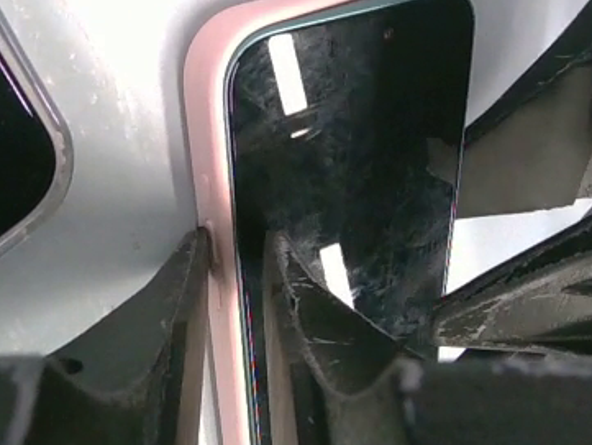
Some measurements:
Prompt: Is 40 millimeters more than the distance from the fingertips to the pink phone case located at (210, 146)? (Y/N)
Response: Y

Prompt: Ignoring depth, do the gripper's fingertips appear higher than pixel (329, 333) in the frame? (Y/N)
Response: Y

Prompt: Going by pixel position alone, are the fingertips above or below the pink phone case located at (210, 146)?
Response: below

